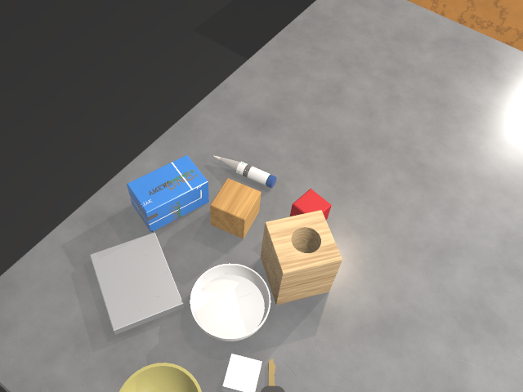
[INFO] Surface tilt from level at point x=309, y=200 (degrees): 0°
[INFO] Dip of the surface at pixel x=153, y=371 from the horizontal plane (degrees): 63°
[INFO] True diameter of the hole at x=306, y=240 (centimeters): 3 cm
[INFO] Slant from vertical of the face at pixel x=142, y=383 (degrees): 36°
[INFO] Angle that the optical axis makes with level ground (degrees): 55°
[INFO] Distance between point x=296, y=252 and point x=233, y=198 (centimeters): 11 cm
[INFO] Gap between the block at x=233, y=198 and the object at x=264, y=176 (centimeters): 4 cm
